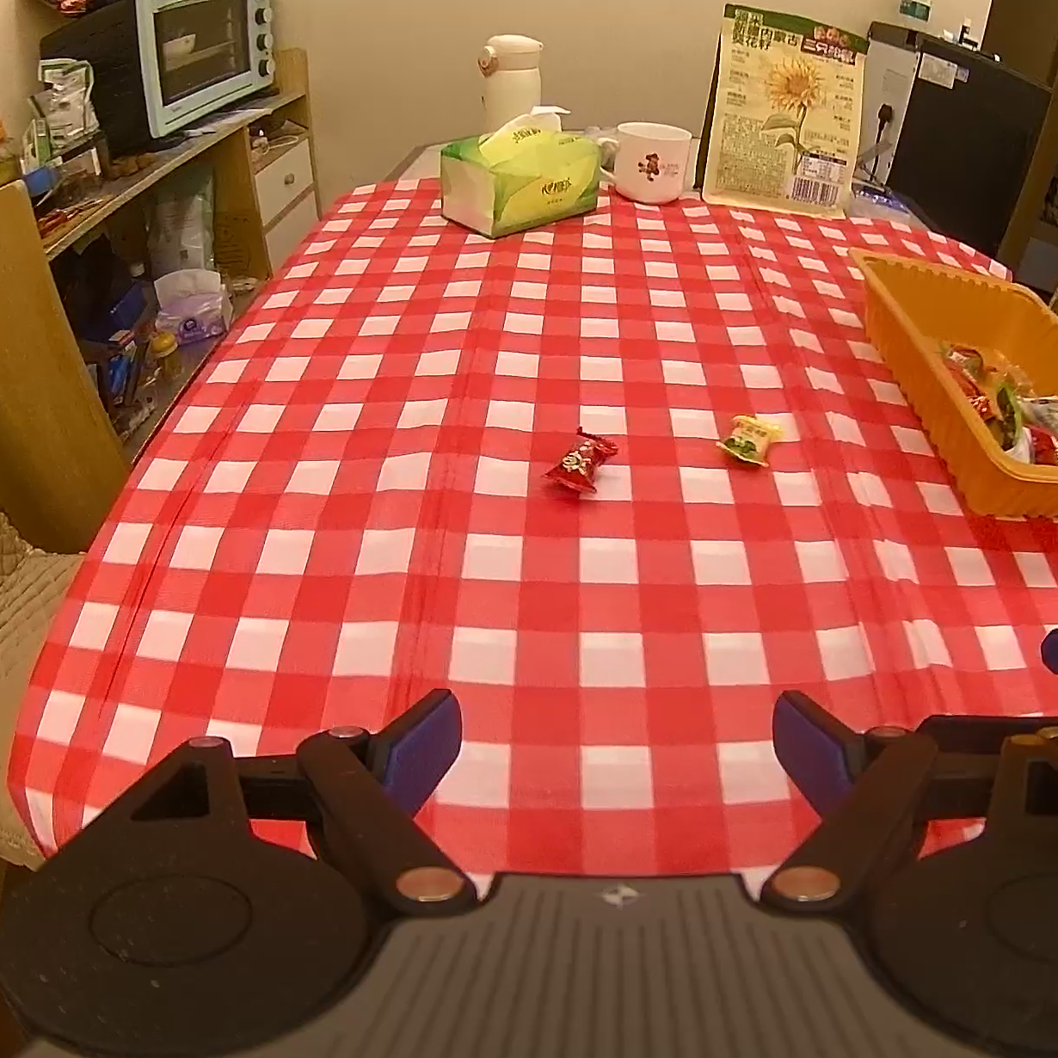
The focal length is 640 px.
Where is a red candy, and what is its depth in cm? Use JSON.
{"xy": [575, 471], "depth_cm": 33.7}
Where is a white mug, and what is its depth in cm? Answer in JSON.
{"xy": [652, 153], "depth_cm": 60.5}
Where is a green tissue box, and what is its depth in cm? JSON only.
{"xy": [551, 180], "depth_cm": 55.0}
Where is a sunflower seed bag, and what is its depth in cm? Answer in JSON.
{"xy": [790, 76], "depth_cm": 60.4}
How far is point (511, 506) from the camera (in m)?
0.336
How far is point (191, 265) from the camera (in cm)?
97.9
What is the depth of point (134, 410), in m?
0.766
